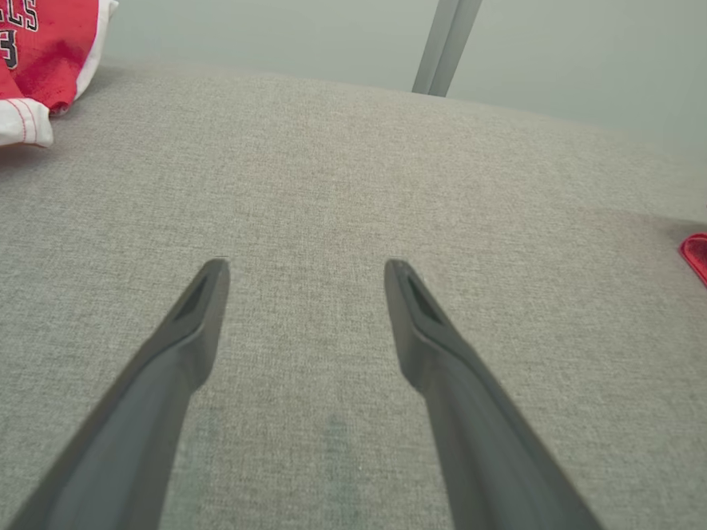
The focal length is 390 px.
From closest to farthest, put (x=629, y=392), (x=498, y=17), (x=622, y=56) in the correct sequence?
1. (x=629, y=392)
2. (x=498, y=17)
3. (x=622, y=56)

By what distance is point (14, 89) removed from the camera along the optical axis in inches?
7.75

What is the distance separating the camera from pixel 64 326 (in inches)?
5.72

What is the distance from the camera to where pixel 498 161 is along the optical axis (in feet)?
1.013

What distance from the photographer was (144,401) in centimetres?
6.3

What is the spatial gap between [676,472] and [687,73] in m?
0.865

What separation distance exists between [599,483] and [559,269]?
110 mm

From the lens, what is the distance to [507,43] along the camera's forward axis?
0.688 metres

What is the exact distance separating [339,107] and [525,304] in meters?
0.223

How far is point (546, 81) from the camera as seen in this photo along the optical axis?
0.740 meters

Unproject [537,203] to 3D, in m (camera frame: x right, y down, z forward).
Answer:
(0.120, -0.041, 0.275)

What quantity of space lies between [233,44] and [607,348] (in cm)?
68.0

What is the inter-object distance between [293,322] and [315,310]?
0.012 m

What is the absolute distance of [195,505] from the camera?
123 mm

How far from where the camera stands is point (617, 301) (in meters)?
0.226

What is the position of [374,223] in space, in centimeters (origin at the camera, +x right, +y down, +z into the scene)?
(1.1, -2.4, 22.6)

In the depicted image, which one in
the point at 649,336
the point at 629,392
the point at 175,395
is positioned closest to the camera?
the point at 175,395

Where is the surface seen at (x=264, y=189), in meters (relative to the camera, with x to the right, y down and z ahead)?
(-0.053, -0.046, 0.227)

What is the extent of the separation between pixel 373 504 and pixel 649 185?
336 millimetres

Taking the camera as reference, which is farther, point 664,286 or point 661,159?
point 661,159

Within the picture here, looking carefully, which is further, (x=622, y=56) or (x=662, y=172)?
(x=622, y=56)

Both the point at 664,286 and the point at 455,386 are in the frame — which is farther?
the point at 664,286

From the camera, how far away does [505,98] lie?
0.756 meters
